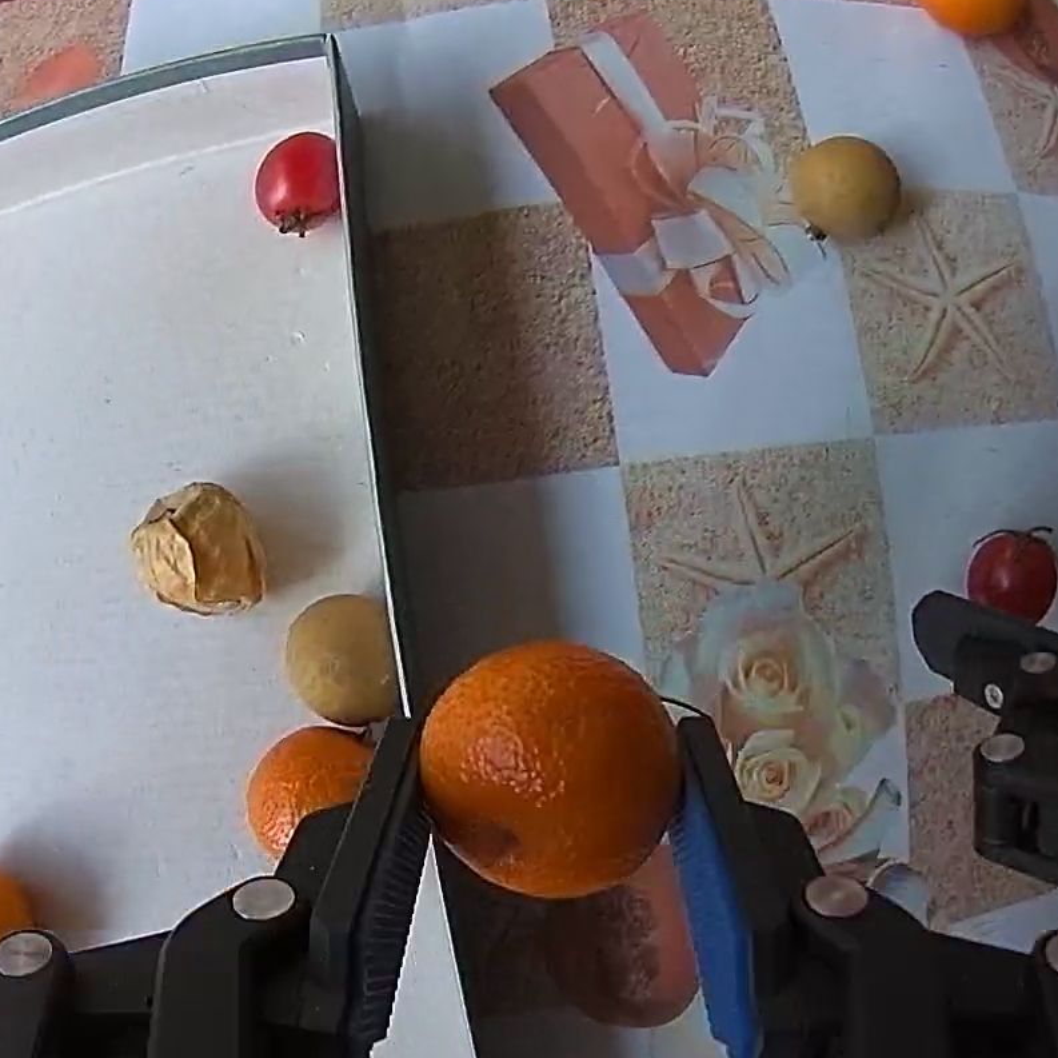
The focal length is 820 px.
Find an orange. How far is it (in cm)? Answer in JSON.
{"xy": [547, 750], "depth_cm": 9.8}
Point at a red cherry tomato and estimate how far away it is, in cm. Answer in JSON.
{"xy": [295, 184], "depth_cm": 16.8}
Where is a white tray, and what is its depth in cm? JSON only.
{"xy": [50, 323], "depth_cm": 18.3}
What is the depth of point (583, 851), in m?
0.098
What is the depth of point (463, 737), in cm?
10.1
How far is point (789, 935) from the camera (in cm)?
7.4
